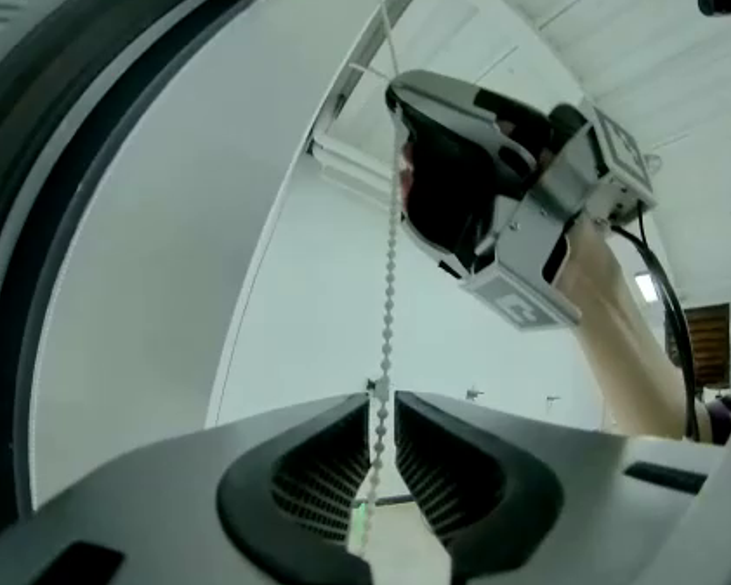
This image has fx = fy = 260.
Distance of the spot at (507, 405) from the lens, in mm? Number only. 2874
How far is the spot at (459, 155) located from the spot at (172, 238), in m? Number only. 0.329
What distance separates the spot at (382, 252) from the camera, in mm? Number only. 2317
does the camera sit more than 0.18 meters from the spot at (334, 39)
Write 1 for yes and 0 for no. 1
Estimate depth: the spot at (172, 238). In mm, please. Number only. 284
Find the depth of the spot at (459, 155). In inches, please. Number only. 5.9
